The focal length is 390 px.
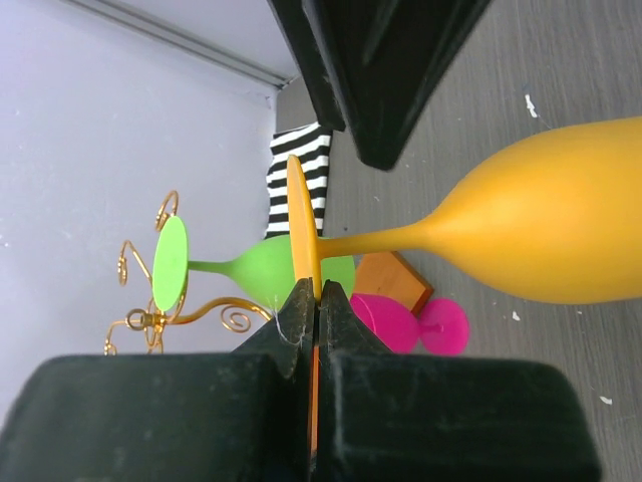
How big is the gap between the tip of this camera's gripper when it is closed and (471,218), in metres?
0.066

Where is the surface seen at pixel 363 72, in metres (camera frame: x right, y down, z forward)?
(0.013, -0.051, 0.117)

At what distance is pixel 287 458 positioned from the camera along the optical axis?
62mm

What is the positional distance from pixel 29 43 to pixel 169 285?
2.026 ft

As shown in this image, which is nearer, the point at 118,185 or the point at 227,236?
the point at 118,185

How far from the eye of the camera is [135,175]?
28.52 inches

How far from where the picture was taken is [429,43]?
0.116 meters

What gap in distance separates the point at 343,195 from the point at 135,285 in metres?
0.402

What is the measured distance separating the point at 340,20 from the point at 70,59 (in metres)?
0.771

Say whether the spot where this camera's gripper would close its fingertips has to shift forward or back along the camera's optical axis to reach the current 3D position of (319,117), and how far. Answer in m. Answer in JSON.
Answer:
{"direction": "forward", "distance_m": 0.048}

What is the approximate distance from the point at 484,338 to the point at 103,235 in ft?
2.040

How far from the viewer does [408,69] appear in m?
0.119

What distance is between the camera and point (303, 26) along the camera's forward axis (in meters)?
0.166

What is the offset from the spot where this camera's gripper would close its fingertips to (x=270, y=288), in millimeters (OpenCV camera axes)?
(-43, 24, 197)

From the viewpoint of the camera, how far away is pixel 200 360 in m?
0.034

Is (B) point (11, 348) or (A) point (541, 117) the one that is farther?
(B) point (11, 348)

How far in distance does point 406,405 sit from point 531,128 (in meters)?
0.485

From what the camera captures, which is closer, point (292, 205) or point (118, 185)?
point (292, 205)

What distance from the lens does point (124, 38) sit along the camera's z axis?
744 millimetres

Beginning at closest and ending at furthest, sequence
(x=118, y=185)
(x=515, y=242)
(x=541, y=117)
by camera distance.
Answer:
(x=515, y=242) < (x=541, y=117) < (x=118, y=185)

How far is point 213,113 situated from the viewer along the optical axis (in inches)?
33.09

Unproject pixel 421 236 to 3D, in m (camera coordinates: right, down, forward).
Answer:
(0.041, -0.002, 0.159)

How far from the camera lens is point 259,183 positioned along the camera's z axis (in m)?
0.888

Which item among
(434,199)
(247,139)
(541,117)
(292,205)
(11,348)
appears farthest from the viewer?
(247,139)

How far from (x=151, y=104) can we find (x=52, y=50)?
0.172 meters

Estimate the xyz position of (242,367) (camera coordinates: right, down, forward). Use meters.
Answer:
(-0.007, 0.011, 0.034)

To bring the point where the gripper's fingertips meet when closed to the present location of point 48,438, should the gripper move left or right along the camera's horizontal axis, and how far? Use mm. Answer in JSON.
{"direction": "left", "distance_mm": 19}
